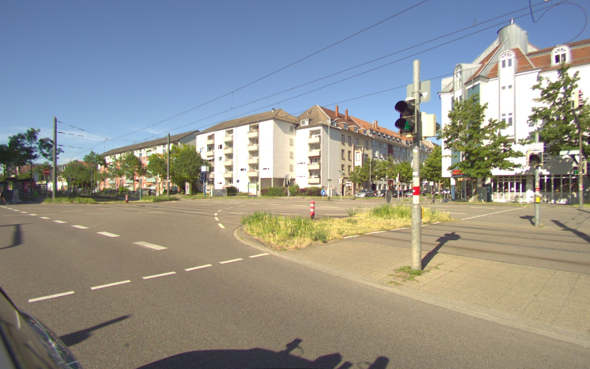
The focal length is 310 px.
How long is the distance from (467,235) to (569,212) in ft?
43.6

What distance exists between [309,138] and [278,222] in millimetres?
54554

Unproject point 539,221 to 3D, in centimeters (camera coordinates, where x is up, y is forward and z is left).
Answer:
(-162, 1344, -1093)

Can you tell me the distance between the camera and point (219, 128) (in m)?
75.4

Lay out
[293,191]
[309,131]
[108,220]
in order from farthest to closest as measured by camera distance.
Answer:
[309,131]
[293,191]
[108,220]

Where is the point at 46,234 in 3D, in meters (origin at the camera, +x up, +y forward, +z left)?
(-1.60, 9.86, 7.86)

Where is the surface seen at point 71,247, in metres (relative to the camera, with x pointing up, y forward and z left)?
(-1.55, 7.65, 5.46)

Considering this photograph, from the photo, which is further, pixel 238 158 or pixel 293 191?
pixel 238 158

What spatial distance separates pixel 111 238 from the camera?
9071 millimetres

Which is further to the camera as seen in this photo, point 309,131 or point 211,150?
point 211,150

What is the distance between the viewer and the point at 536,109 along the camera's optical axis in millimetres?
29790

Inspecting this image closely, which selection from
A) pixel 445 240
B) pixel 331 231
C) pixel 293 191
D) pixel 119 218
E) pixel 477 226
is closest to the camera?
pixel 445 240

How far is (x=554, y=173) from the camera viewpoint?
1263 inches

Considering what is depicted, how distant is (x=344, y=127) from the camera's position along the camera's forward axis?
224 ft

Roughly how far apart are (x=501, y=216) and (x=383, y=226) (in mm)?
9248

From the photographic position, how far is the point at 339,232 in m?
8.75

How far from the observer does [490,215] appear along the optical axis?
52.9 ft

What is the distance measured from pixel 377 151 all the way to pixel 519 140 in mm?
46296

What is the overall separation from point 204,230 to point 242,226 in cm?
129

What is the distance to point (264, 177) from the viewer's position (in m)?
61.1

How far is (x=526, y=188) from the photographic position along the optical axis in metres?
35.4

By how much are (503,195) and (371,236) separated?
112 ft

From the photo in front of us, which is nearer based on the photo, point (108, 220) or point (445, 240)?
point (445, 240)
